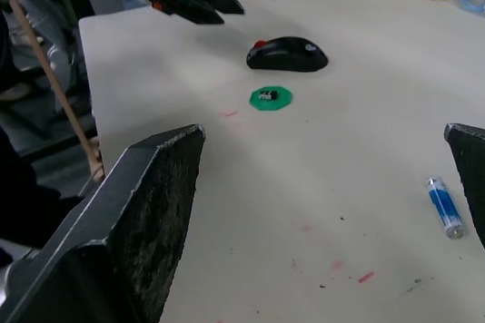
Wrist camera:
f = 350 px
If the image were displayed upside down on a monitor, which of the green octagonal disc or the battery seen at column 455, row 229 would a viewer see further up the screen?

The battery.

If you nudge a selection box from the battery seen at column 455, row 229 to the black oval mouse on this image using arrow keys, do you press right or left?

Left.

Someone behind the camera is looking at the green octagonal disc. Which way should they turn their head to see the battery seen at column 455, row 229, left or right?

Right.

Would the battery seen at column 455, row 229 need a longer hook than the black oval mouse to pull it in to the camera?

No.

